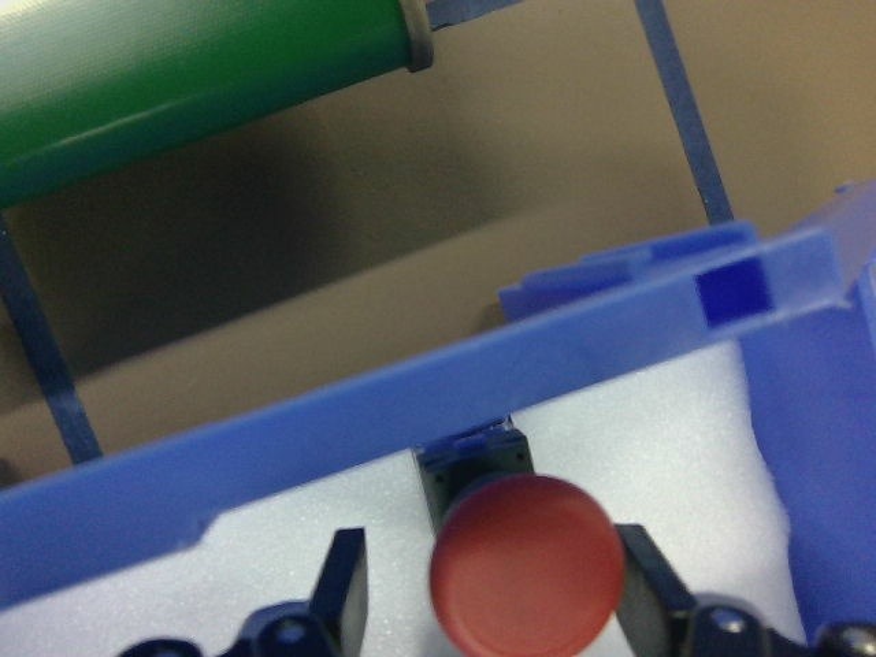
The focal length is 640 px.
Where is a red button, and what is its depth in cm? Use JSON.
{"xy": [527, 557], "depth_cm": 14.6}
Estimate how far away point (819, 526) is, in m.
0.202
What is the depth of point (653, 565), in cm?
13.1
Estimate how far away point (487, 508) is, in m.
0.151
